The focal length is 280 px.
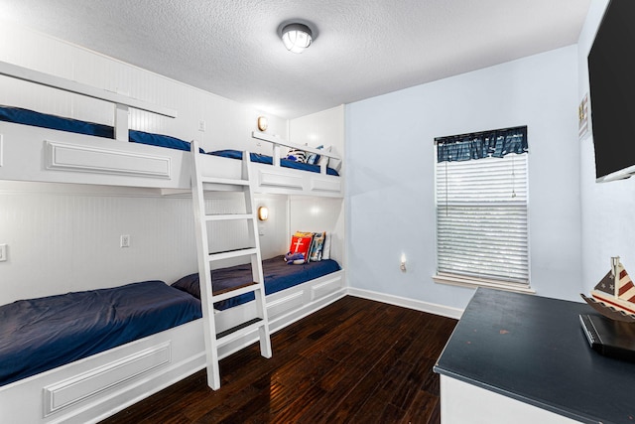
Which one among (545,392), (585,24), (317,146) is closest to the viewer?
(545,392)

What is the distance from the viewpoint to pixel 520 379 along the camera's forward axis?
0.73 metres

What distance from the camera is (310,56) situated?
8.66 feet

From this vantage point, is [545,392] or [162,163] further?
[162,163]

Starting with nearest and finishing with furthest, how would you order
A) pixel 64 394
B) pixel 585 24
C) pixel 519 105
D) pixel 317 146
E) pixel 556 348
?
1. pixel 556 348
2. pixel 64 394
3. pixel 585 24
4. pixel 519 105
5. pixel 317 146

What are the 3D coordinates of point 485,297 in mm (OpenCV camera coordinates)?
(821, 417, 1350)

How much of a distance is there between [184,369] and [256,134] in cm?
198

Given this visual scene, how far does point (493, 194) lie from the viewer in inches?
112

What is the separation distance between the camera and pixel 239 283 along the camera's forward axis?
2619 millimetres

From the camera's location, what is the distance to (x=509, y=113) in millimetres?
2744

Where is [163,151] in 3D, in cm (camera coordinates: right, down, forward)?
(-112, -44, 200)

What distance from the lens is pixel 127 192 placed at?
267cm

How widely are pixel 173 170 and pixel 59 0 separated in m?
1.34

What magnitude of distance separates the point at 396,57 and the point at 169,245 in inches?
119

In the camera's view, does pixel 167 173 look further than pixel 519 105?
No

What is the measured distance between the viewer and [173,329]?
6.59 feet

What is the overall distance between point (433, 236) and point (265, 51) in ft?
8.54

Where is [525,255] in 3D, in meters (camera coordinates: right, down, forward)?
(2.04, 0.43, 2.71)

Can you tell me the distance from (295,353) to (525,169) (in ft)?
9.09

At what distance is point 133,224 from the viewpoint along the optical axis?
274cm

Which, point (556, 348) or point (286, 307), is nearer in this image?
point (556, 348)

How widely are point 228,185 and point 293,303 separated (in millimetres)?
1472

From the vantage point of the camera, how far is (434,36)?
2.35m
